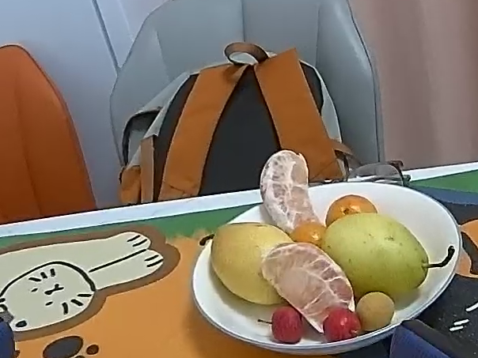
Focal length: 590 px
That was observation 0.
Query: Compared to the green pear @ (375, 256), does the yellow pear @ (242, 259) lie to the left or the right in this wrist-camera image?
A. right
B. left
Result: B. left
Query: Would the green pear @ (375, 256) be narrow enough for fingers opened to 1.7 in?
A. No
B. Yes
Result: A. No
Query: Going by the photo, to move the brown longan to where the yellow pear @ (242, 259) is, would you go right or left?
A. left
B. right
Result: A. left
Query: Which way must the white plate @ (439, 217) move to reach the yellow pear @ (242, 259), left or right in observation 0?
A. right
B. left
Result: B. left
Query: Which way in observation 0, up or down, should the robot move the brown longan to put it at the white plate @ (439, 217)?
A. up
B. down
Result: A. up
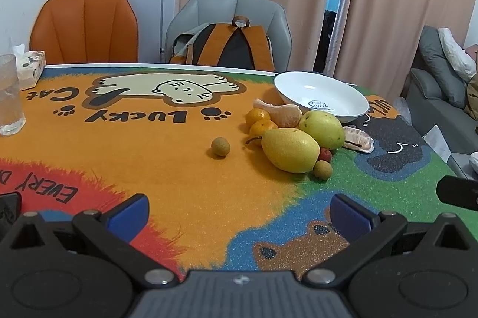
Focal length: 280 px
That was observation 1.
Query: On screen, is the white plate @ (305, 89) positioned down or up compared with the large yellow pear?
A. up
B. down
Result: A. up
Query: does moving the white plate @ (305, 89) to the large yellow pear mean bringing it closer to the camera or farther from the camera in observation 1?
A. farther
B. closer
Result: B. closer
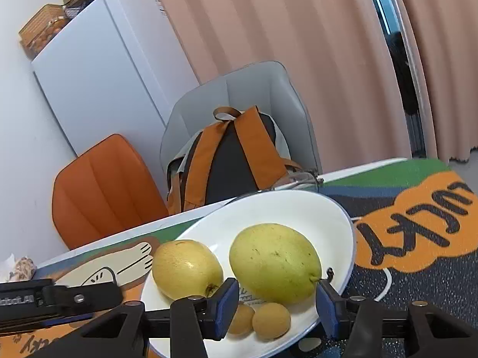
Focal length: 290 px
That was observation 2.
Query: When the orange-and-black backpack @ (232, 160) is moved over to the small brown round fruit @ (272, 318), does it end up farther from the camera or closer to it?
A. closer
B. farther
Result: A. closer
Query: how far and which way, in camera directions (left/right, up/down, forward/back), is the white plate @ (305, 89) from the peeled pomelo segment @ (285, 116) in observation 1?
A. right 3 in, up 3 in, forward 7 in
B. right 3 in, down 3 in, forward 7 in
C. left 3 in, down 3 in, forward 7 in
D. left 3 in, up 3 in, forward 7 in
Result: A. right 3 in, up 3 in, forward 7 in
